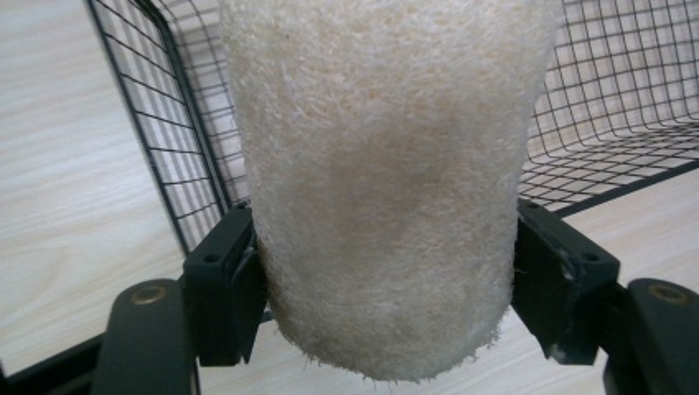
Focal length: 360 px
Query: At what distance from the camera does point x=210, y=139 appear?
Result: 20.0 centimeters from the camera.
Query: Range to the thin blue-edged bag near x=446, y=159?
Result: No thin blue-edged bag in view, so I can't say.
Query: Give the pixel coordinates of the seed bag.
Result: I don't see a seed bag.
Query: I'd like the distance from the camera to point x=35, y=221.
Result: About 19.0 centimeters.
